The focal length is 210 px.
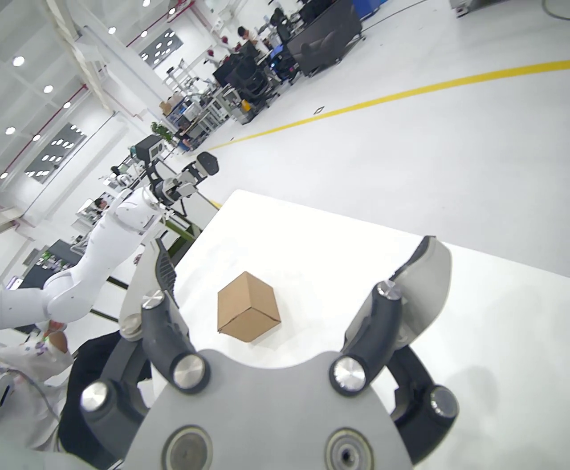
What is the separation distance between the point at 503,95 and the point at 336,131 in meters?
1.203

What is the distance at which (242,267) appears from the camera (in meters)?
0.555

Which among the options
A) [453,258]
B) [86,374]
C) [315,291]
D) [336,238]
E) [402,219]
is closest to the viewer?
[453,258]

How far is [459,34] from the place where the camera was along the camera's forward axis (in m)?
1.712

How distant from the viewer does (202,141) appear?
4887mm

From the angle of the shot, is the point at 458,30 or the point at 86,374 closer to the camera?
the point at 86,374

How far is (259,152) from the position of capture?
295.6 cm

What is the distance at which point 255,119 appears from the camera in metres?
4.196

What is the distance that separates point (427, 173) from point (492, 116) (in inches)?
18.29

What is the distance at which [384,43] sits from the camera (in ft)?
8.693

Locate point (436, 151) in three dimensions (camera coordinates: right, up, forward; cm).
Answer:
(85.8, 39.0, 115.0)

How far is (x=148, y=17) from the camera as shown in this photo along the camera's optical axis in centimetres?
485.8

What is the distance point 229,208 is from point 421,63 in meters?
2.220

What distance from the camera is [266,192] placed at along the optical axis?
2.152 metres

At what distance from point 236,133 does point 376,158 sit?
3411 millimetres

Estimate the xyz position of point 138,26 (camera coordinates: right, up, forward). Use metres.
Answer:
(-3.568, 4.828, 4.841)

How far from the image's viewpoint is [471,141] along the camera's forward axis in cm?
104.1

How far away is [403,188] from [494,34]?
1603mm

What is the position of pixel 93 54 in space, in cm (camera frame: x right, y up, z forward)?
(-371.2, 324.7, 377.6)

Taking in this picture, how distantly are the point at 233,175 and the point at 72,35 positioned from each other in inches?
168.87

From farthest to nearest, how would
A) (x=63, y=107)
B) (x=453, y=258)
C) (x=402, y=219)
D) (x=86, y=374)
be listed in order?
(x=63, y=107), (x=402, y=219), (x=86, y=374), (x=453, y=258)

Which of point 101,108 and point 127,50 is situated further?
point 101,108
